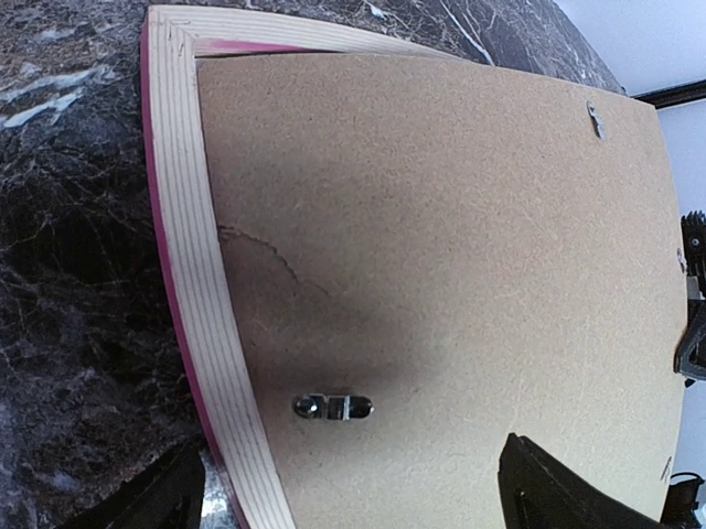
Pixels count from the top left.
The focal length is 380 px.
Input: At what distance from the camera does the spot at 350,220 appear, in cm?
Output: 12.3 centimetres
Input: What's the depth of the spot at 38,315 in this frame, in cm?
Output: 8.3 centimetres
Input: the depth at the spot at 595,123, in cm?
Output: 17.1 centimetres
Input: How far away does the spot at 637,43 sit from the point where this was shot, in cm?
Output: 41.4 centimetres
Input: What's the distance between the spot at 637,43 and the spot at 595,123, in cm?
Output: 50.7 centimetres
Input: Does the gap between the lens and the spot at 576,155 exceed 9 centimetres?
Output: yep
